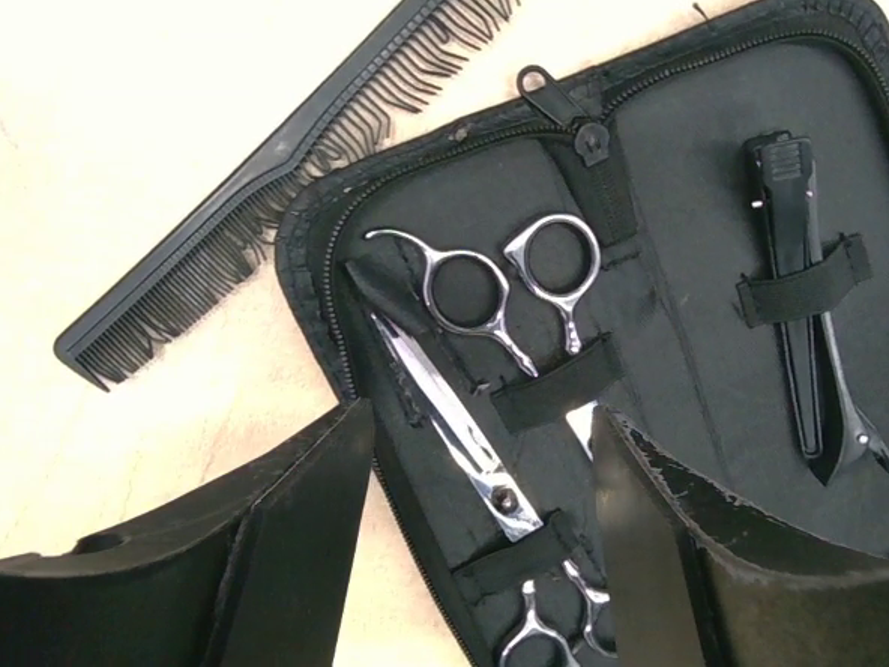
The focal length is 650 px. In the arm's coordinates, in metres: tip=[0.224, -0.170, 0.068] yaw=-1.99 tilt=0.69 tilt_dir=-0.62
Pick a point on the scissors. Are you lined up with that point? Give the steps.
Scissors: pixel (475, 457)
Spot straight below the gripper: (456, 357)
Error right in the picture ≈ 0.007 m
Error up in the picture ≈ -0.035 m
Picture right, in the arm's axes = (cos(yaw), sin(yaw)) = (cos(-1.99), sin(-1.99)) = (-0.407, -0.913)
Picture up, in the arm's axes = (-sin(yaw), cos(yaw)) = (0.913, -0.407)
Move = error right × picture right + error up × picture up = 0.007 × (-0.407, -0.913) + (-0.035) × (0.913, -0.407) = (-0.035, 0.008) m
Target = tip + move = (0.224, -0.170) + (-0.035, 0.008) = (0.189, -0.162) m
Distance to move = √((-0.035)² + 0.008²) = 0.036 m
Lined up (within 0.02 m)? 0.036 ≥ 0.02, so no
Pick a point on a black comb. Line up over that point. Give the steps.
Black comb: pixel (445, 21)
Spot straight below the gripper: (456, 357)
Error right in the picture ≈ -0.003 m
Error up in the picture ≈ 0.100 m
Picture right, in the arm's axes = (cos(yaw), sin(yaw)) = (cos(-1.99), sin(-1.99)) = (-0.407, -0.913)
Picture up, in the arm's axes = (-sin(yaw), cos(yaw)) = (0.913, -0.407)
Move = error right × picture right + error up × picture up = -0.003 × (-0.407, -0.913) + 0.100 × (0.913, -0.407) = (0.093, -0.038) m
Target = tip + move = (0.224, -0.170) + (0.093, -0.038) = (0.317, -0.208) m
Distance to move = √(0.093² + (-0.038)²) = 0.100 m
Lined up before the move (within 0.02 m)? 0.100 ≥ 0.02, so no
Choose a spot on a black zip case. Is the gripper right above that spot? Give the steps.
Black zip case: pixel (622, 147)
Spot straight below the gripper: (456, 357)
Error right in the picture ≈ 0.052 m
Error up in the picture ≈ 0.066 m
Picture right, in the arm's axes = (cos(yaw), sin(yaw)) = (cos(-1.99), sin(-1.99)) = (-0.407, -0.913)
Picture up, in the arm's axes = (-sin(yaw), cos(yaw)) = (0.913, -0.407)
Move = error right × picture right + error up × picture up = 0.052 × (-0.407, -0.913) + 0.066 × (0.913, -0.407) = (0.039, -0.074) m
Target = tip + move = (0.224, -0.170) + (0.039, -0.074) = (0.263, -0.244) m
Distance to move = √(0.039² + (-0.074)²) = 0.084 m
Lined up (within 0.02 m)? 0.084 ≥ 0.02, so no
